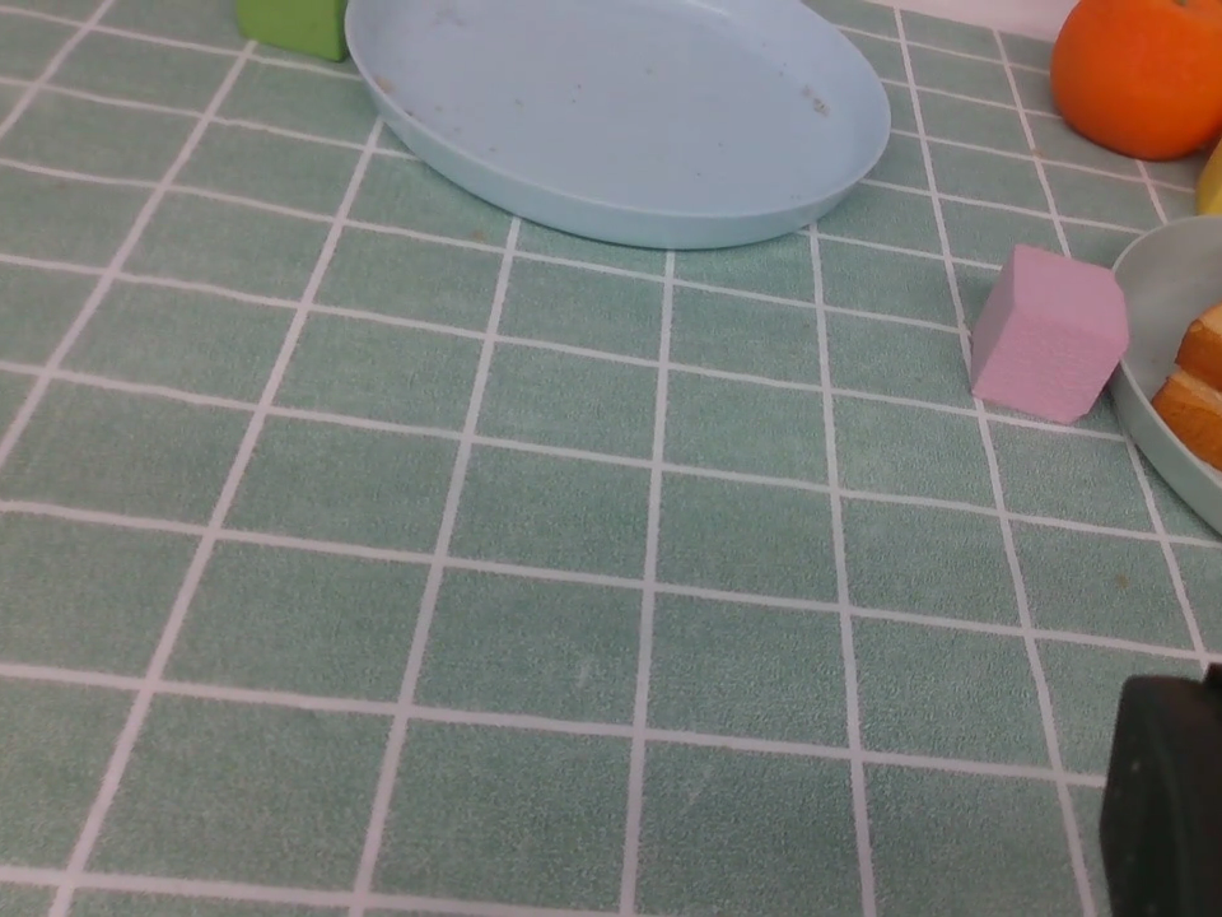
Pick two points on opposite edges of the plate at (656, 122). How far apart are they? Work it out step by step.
Physical span ≈ 18.8 cm
Edge pixels: (388, 124), (889, 124)
Span in pixels = 889 - 388 = 501 px
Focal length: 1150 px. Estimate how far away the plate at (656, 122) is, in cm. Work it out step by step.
Depth = focal length · physical span / span in pixels = 1150 · 18.8 / 501 = 43.2 cm
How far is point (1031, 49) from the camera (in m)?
0.576
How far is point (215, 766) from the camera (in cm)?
22.5
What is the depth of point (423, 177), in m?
0.379
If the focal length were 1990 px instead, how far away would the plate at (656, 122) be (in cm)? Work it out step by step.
Depth = focal length · physical span / span in pixels = 1990 · 18.8 / 501 = 74.7 cm
